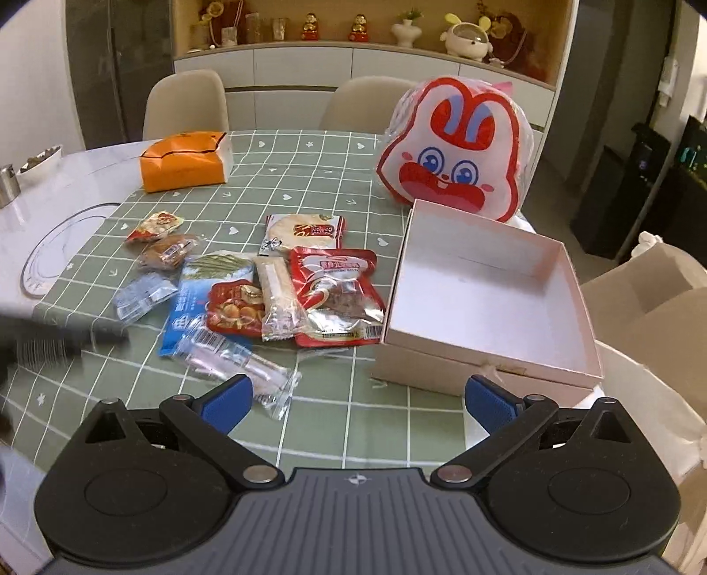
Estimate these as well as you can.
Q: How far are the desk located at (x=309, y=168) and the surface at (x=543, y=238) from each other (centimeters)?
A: 39.9 cm.
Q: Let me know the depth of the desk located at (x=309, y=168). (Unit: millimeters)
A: 546 mm.
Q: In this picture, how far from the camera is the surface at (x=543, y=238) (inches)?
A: 13.8 in.
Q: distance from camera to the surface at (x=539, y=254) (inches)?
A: 14.4 in.
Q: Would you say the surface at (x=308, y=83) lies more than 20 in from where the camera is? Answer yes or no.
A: Yes.
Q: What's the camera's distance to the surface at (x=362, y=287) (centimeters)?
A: 34.1 cm.
